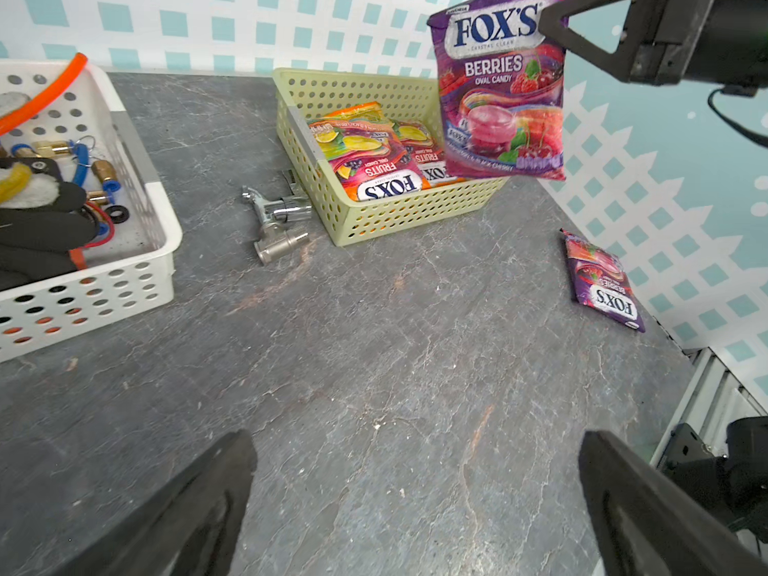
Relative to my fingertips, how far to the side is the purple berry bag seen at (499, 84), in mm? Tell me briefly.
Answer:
It comes to 80 mm to the right.
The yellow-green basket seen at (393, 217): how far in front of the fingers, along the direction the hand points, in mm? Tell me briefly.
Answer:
333 mm ahead.
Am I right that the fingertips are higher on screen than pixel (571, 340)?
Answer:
No.
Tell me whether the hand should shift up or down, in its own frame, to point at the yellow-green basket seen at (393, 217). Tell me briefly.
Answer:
The gripper should go down.
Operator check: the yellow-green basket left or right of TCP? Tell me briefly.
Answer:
The answer is left.
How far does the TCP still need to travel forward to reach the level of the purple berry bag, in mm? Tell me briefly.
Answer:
Estimated 279 mm.
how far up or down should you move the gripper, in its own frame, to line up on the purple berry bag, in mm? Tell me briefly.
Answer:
That's 80 mm up, gripper frame.
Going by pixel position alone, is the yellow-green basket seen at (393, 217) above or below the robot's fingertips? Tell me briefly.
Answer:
The yellow-green basket seen at (393, 217) appears above the robot's fingertips in the picture.
